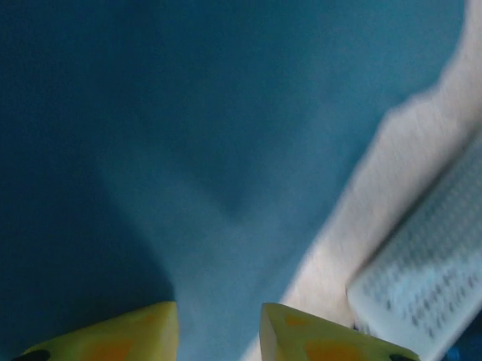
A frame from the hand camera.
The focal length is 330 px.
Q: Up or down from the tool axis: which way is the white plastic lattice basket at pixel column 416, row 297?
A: Down.
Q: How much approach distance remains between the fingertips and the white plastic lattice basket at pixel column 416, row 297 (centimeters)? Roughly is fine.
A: 19 cm.
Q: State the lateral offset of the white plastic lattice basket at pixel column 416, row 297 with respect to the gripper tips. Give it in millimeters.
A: Right by 202 mm.
